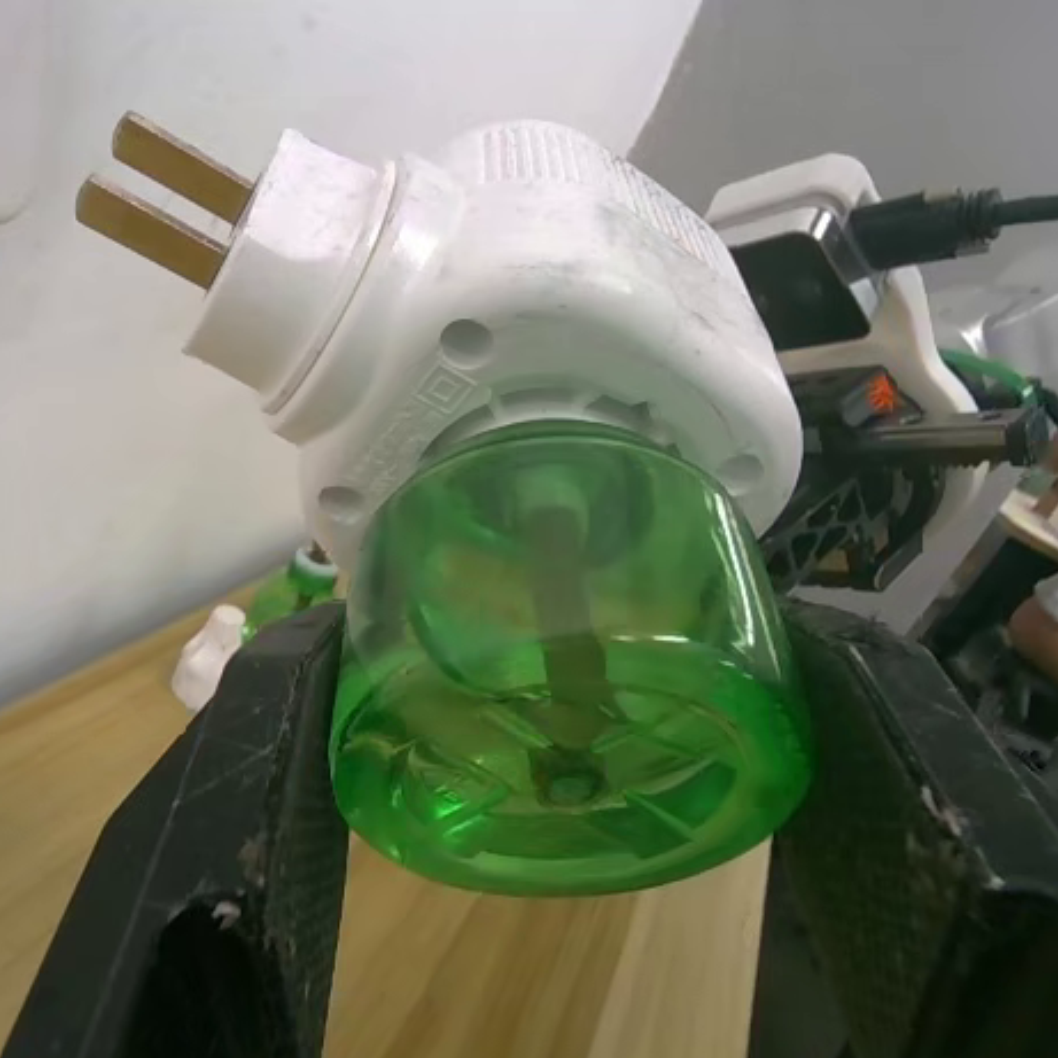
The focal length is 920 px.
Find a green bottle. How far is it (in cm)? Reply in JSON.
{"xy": [568, 717], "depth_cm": 7.6}
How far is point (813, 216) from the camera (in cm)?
17.7
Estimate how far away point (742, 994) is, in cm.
32.1
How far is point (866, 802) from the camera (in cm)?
6.9
